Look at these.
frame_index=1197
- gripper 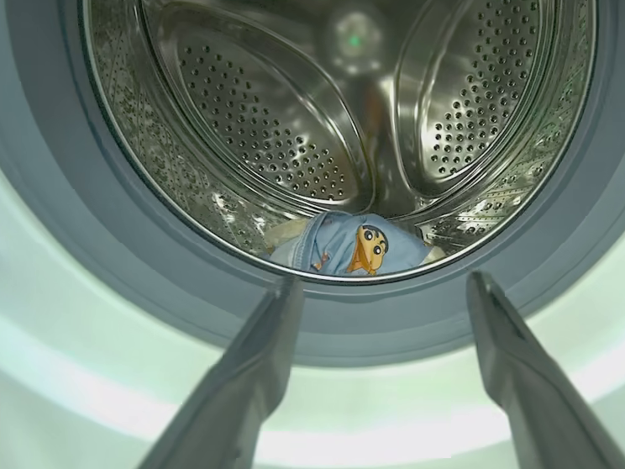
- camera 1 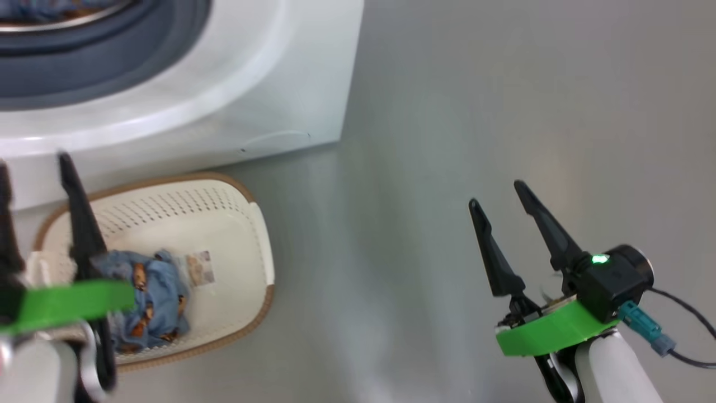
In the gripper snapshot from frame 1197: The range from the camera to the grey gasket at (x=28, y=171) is 0.20 m.
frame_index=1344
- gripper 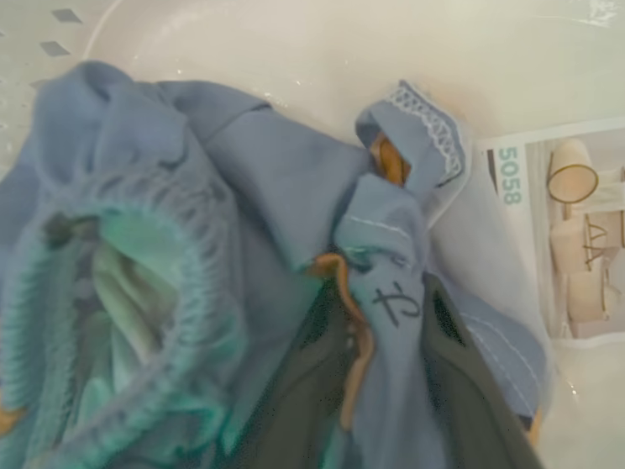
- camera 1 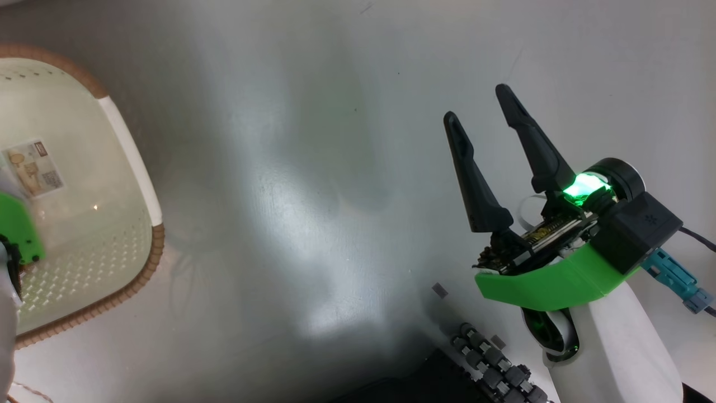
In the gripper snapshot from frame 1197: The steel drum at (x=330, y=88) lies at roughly 0.49 m from the camera.
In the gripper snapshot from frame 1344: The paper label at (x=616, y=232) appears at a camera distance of 0.10 m.
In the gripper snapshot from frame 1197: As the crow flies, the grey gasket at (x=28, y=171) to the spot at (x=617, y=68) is 0.27 m.
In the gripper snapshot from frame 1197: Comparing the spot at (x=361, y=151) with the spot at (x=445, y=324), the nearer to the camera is the spot at (x=445, y=324).
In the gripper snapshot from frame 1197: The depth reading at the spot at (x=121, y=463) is 0.29 m.
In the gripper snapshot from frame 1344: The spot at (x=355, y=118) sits 0.11 m from the camera.
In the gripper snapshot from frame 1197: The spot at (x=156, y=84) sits 0.49 m from the camera.
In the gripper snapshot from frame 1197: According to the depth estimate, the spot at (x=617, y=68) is 0.17 m from the camera.
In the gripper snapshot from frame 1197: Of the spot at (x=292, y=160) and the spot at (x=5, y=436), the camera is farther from the spot at (x=292, y=160).
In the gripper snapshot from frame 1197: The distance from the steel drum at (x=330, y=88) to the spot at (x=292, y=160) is 0.10 m.
